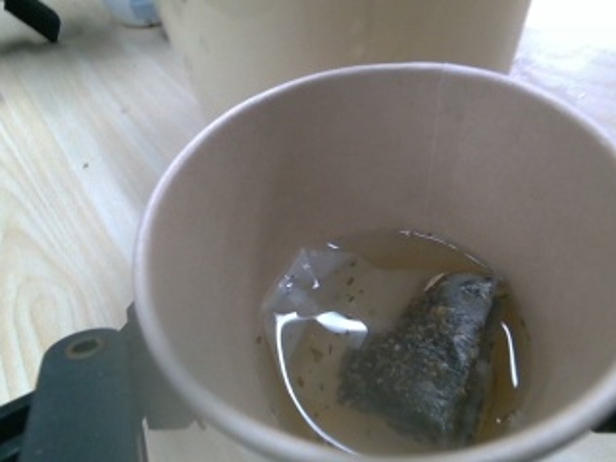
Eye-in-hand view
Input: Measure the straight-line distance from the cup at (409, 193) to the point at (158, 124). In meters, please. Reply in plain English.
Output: Roughly 0.173m.
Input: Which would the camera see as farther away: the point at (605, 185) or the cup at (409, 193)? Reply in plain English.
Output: The cup at (409, 193), by depth.
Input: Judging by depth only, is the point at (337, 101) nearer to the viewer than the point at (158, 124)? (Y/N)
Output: Y
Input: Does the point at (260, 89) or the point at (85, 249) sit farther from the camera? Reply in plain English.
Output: That would be the point at (85, 249).
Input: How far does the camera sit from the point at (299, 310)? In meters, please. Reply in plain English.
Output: 0.134m.
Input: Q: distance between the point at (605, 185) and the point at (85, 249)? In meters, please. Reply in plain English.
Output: approx 0.193m
